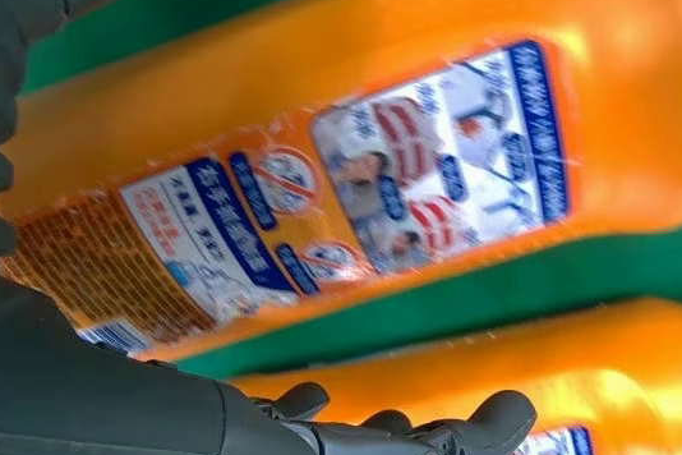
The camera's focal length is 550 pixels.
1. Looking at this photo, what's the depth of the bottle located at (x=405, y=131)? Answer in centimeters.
Approx. 13.3 centimeters.
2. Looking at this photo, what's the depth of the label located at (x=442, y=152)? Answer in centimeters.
Approx. 13.7 centimeters.
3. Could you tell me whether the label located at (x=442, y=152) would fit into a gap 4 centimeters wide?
No.
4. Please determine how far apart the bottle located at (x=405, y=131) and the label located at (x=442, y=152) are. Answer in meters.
Approx. 0.011 meters.
